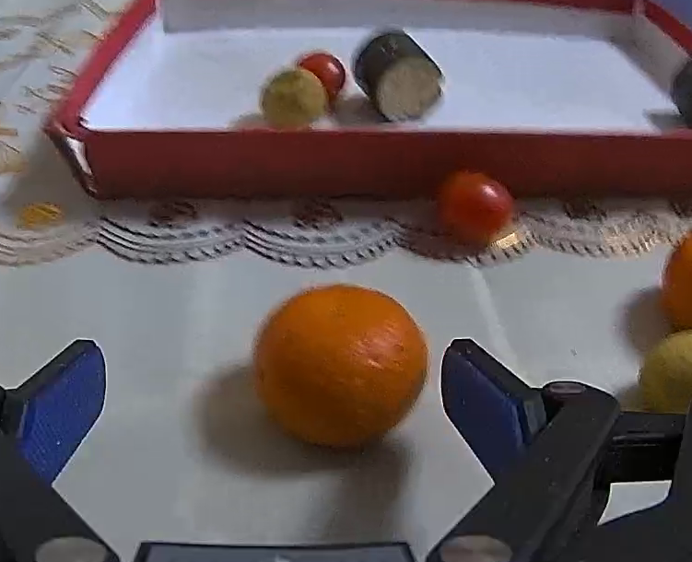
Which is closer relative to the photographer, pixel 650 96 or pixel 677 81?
pixel 677 81

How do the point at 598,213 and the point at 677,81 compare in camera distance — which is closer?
the point at 598,213

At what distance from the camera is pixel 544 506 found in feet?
0.244

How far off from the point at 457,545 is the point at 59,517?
4.2cm

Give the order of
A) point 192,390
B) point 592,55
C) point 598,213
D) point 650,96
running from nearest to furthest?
point 192,390 → point 598,213 → point 650,96 → point 592,55

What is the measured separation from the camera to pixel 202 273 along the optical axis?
0.228 meters

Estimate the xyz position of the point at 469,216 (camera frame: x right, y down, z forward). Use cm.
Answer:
(4.3, -2.2, 23.6)

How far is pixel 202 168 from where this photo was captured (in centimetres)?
24.4

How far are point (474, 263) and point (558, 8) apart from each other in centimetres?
25.1

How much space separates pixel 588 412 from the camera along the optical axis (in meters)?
0.096

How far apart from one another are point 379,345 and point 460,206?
0.087 meters

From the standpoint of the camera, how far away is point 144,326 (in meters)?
0.206

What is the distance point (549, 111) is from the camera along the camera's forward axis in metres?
0.328

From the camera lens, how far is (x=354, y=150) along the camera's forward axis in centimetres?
24.3

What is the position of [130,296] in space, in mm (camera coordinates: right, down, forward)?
(-69, 6, 215)

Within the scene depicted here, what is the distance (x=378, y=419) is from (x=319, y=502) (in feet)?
0.081

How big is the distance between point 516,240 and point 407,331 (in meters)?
0.094

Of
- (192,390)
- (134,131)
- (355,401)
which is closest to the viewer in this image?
(355,401)

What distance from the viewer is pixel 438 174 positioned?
25.5cm

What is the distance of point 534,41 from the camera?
0.402 metres

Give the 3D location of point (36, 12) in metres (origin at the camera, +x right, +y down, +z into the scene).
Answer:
(-0.223, -0.191, 0.435)

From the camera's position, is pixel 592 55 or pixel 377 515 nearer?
pixel 377 515

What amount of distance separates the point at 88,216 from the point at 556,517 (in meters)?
0.218
